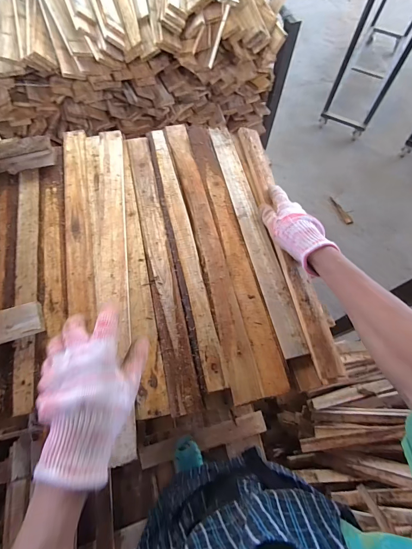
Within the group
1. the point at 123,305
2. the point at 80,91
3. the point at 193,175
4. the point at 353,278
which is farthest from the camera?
the point at 80,91

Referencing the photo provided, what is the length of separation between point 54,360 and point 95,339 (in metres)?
0.050

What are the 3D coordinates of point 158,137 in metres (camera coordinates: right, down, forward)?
(-0.095, -0.278, 0.600)

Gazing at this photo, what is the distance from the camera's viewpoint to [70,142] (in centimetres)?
58.7

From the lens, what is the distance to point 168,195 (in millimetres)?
540

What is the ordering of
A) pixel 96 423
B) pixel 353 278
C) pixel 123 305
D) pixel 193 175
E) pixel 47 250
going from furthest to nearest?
pixel 193 175 > pixel 47 250 > pixel 123 305 > pixel 353 278 > pixel 96 423

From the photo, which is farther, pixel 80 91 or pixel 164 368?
pixel 80 91

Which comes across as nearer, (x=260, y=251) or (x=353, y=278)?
(x=353, y=278)

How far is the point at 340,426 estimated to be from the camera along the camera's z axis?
1299 millimetres

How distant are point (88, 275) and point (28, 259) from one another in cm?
10.5

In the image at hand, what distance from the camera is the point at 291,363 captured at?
44.4 cm

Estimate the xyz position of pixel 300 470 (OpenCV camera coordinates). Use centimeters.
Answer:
(38.1, 79.0, 133.0)

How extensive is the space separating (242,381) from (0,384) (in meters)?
0.319

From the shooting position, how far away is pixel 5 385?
1.347 ft

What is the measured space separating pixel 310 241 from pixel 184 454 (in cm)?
111.6

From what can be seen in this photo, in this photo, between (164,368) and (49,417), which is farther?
(164,368)

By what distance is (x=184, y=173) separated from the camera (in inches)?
22.27

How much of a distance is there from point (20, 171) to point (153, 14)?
0.915m

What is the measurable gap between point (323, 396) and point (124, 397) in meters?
1.214

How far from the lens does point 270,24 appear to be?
3.534 ft

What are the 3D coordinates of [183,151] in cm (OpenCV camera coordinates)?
(-4.4, -24.2, 58.8)

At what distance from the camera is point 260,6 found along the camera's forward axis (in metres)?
1.180

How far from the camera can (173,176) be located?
56.0 cm
